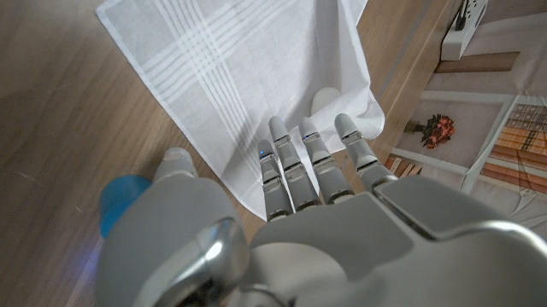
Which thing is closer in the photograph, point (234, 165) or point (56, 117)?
point (56, 117)

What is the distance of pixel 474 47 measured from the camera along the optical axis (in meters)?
0.534

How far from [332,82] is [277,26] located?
0.114m

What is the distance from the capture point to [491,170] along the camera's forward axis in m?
0.447

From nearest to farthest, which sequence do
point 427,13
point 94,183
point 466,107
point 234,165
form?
point 94,183 < point 234,165 < point 427,13 < point 466,107

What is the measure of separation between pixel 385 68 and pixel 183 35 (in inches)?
15.40

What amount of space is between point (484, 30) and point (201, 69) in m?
0.796

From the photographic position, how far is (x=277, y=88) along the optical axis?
0.227m

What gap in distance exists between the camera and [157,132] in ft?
0.528

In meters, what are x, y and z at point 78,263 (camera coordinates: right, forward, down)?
(-0.156, 0.156, 0.079)

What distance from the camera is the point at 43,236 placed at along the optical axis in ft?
0.447

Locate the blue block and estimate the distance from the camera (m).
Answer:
(120, 200), 0.132 m

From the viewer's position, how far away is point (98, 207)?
0.152 m

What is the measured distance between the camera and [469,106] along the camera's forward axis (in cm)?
50.4

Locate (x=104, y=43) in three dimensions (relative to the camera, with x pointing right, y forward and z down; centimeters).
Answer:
(-10.7, 12.3, -6.9)

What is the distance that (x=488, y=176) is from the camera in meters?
0.447

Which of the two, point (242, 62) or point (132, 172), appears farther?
point (242, 62)

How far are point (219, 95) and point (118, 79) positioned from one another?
77 millimetres
